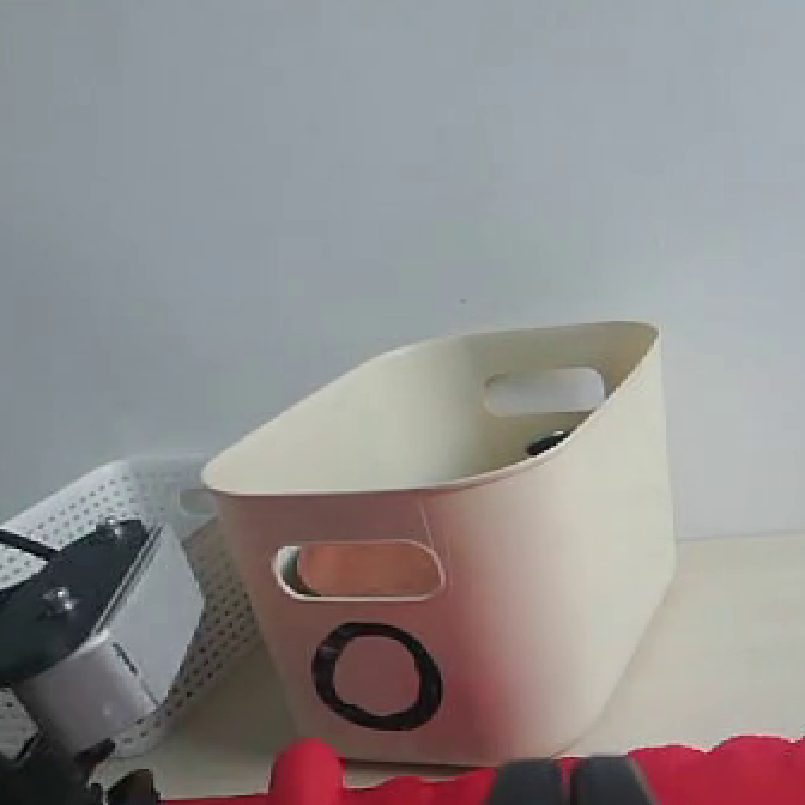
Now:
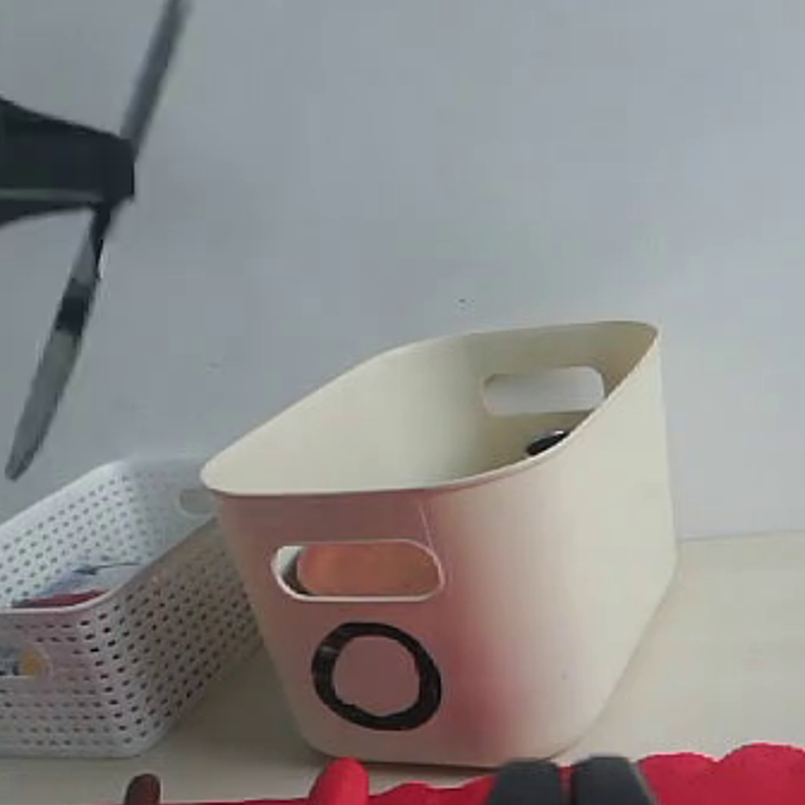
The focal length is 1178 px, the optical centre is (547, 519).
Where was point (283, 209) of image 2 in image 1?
[284, 210]
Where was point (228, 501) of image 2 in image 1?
[229, 502]
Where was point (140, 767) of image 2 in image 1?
[137, 765]
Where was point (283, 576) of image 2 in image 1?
[284, 576]
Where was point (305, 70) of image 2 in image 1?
[305, 71]
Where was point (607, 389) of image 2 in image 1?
[607, 390]
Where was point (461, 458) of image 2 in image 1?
[461, 459]
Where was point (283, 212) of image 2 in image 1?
[284, 212]
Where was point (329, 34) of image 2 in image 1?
[329, 35]
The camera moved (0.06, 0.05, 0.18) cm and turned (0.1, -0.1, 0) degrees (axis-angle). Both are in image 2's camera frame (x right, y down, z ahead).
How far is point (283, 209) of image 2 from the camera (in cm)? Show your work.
Match in image 1: (284, 210)
Lens distortion: small
Corrected for the turn = (284, 210) rotated by (-0.1, 0.1, 0) degrees = (286, 212)
Parallax in x = 286 - 283 = 3 px, too small to triangulate
Depth ≈ 68.0 cm
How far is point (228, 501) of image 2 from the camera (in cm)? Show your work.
Match in image 1: (229, 502)
Lens distortion: small
Corrected for the turn = (229, 502) rotated by (-0.1, 0.1, 0) degrees = (231, 504)
Parallax in x = 231 - 228 = 3 px, too small to triangulate
Depth ≈ 49.2 cm
